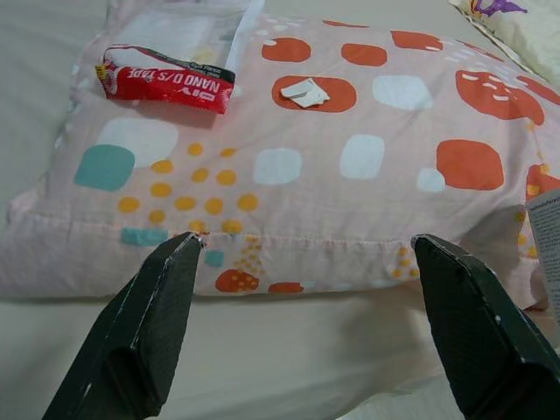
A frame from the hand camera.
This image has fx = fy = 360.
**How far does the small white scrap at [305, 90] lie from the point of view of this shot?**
Around 32.7 centimeters

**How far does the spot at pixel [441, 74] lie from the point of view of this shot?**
Around 35.9 centimeters

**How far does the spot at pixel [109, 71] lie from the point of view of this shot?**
Around 30.6 centimeters

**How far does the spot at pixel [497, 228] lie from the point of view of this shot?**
Around 29.5 centimeters

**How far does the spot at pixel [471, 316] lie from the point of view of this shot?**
Around 7.7 centimeters

